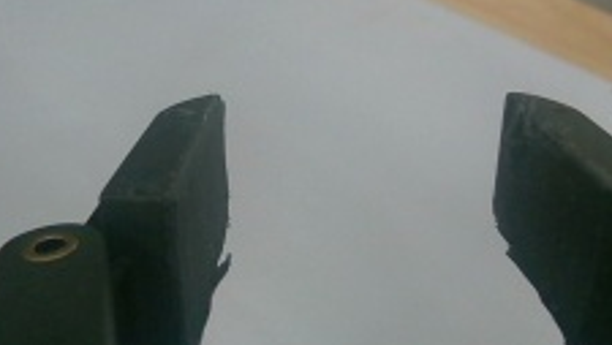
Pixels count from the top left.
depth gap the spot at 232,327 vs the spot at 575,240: 16 centimeters.
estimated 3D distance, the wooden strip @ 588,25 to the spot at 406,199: 23 centimeters.
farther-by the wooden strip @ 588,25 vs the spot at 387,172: 11 centimeters.
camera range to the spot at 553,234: 9 centimeters.
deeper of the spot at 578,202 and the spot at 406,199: The spot at 406,199.
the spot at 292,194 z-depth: 28 centimeters.
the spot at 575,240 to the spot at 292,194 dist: 20 centimeters.
